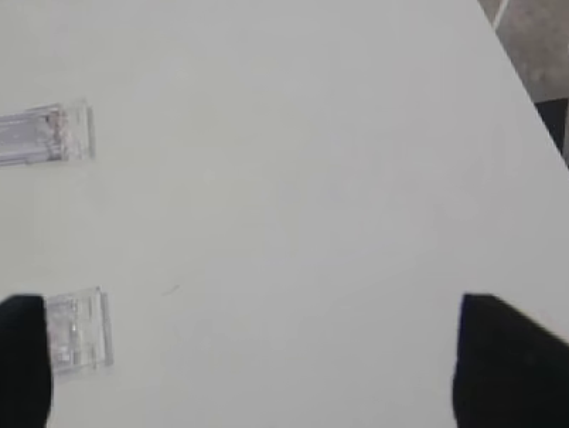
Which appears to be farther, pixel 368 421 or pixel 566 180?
pixel 566 180

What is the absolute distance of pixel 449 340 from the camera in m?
0.349

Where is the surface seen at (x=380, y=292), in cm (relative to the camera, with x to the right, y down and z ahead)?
(4.9, 4.0, 36.0)

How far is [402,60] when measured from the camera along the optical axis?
1.486ft

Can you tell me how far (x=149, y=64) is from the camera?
0.435 m

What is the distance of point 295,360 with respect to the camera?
336 mm

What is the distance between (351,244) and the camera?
37.5 centimetres

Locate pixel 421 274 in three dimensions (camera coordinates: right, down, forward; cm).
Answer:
(7.2, 3.2, 36.8)

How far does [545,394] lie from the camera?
0.092 metres

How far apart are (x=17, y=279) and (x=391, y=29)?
0.943 ft

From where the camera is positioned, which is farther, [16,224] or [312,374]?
[16,224]

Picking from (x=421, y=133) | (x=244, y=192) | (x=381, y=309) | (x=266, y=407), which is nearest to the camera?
(x=266, y=407)

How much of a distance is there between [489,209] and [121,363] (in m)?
0.216

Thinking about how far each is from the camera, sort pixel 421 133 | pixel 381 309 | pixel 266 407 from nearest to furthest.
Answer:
pixel 266 407, pixel 381 309, pixel 421 133

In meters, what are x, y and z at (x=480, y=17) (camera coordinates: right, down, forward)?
(0.134, -0.135, 0.480)

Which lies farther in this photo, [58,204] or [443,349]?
[58,204]

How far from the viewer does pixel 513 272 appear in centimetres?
37.3

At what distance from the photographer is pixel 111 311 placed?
0.342 meters

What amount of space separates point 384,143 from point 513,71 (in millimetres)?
108

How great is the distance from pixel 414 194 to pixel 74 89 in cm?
21.4

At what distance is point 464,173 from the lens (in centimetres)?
40.6

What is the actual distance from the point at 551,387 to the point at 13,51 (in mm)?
419

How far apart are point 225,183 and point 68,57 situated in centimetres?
13.9
